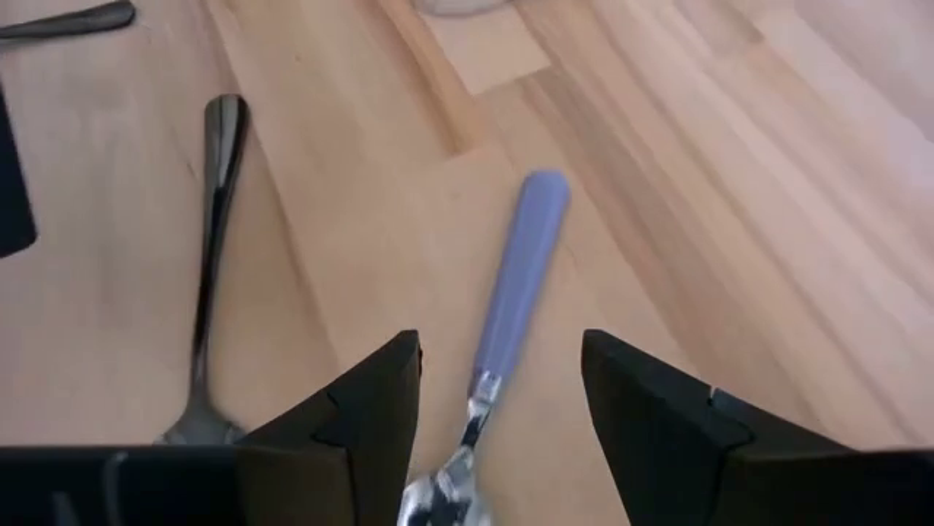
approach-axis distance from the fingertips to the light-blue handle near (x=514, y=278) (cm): 7
